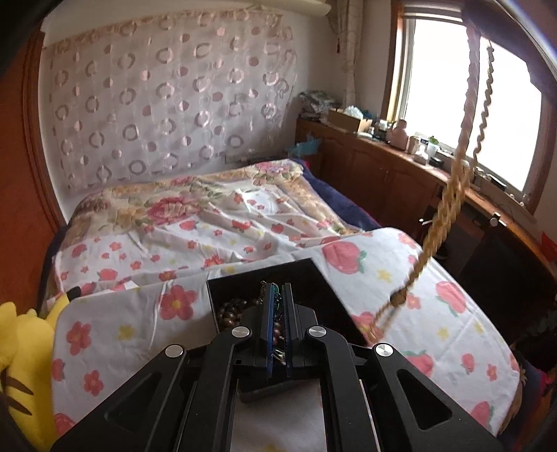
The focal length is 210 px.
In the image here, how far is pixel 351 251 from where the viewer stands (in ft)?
1.170

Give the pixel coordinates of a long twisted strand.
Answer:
(449, 198)

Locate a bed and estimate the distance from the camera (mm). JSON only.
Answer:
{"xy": [216, 209], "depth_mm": 885}

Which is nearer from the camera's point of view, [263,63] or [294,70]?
[263,63]

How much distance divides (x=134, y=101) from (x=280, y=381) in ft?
6.321

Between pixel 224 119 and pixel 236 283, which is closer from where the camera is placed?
pixel 236 283

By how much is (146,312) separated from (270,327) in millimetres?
232

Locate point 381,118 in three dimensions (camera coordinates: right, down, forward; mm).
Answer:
(931, -1061, 1546)

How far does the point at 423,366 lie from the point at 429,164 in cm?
145.5

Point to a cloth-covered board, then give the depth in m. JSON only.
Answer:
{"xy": [435, 289], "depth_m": 0.294}

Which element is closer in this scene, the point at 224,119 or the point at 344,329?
the point at 344,329

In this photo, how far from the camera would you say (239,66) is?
1.379 metres

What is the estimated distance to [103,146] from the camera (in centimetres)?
121.2

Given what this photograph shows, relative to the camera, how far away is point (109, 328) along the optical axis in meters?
0.196

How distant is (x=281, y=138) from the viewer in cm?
199.7

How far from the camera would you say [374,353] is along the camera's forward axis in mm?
63

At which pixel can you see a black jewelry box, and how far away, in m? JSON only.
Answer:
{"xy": [306, 278], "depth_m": 0.255}

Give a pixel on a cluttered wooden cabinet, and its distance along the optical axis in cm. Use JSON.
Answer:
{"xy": [383, 163], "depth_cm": 129.0}

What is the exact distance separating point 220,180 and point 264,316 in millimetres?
1132

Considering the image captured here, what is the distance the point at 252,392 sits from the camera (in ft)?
0.435

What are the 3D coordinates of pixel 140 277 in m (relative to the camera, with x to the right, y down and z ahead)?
(-0.377, 0.114, 0.490)

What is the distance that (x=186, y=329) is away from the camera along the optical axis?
0.222 m
